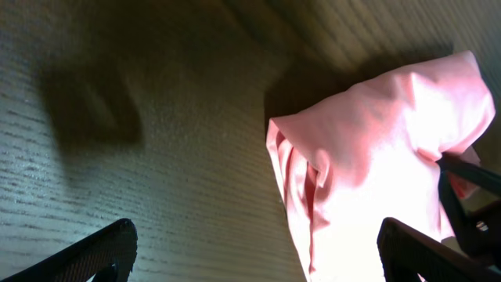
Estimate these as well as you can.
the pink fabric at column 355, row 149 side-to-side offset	5.7 cm to the right
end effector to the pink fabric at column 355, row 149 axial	5.2 cm
